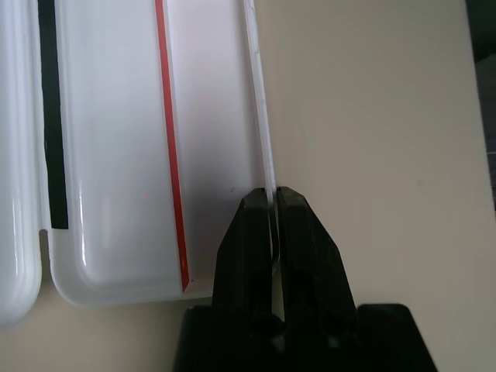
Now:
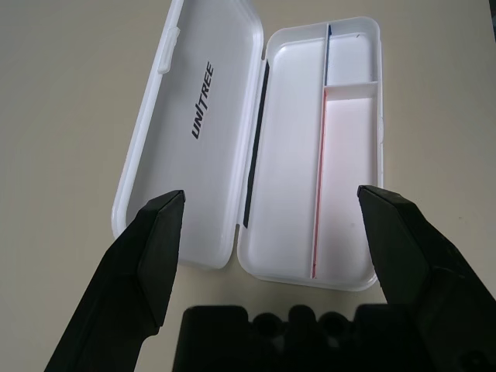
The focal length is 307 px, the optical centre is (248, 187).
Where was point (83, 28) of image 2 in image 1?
out of view
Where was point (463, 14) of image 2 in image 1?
out of view
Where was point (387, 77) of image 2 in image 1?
out of view
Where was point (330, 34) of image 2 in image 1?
out of view
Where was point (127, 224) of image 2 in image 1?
out of view
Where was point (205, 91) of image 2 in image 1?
out of view
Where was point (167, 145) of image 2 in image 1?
out of view
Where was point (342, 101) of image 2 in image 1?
out of view
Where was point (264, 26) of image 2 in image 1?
out of view
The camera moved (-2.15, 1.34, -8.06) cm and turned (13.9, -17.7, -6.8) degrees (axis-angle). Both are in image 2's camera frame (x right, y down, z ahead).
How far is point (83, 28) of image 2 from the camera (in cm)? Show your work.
In image 1: out of view, so can't triangulate
Estimated depth ≈ 36.1 cm
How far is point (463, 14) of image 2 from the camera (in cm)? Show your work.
In image 1: out of view, so can't triangulate
Estimated depth ≈ 22.4 cm
